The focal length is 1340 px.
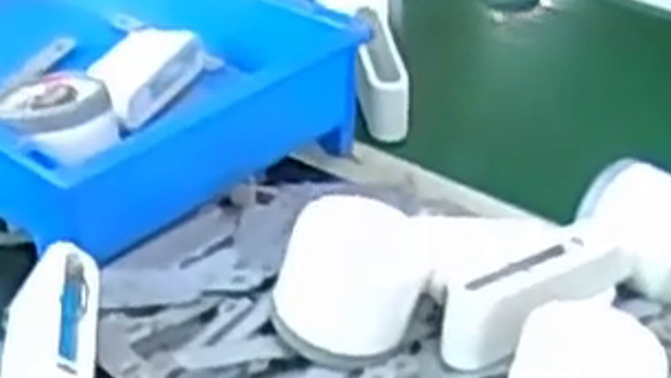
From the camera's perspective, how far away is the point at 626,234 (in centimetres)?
63.1

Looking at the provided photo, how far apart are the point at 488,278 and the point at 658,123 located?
5.769 feet

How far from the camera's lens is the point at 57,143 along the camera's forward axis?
64.4 cm

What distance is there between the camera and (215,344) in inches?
22.93

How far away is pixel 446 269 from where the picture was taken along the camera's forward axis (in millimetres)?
588

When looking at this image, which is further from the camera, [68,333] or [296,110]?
[296,110]

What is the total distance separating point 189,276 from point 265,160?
125 mm

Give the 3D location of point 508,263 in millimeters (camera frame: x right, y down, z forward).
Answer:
(78, 33, 600)

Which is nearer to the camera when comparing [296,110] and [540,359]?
[540,359]

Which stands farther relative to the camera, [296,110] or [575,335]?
[296,110]

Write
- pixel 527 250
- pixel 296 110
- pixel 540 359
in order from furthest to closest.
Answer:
pixel 296 110 → pixel 527 250 → pixel 540 359

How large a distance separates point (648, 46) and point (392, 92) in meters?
1.52

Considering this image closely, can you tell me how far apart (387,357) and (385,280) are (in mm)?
33

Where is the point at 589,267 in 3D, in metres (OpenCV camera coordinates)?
(0.117, 0.036, 0.615)

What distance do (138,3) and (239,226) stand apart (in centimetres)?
20.5

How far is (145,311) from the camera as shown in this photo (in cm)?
60.9

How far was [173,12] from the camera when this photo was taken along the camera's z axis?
0.82 metres

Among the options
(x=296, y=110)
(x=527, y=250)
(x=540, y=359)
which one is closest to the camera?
(x=540, y=359)

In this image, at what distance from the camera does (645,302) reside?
647 mm

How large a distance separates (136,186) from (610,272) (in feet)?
0.76

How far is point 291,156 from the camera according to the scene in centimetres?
77.8

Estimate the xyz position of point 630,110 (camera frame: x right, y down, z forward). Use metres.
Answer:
(0.504, -0.134, 2.288)

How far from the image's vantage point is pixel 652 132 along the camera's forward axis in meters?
2.27
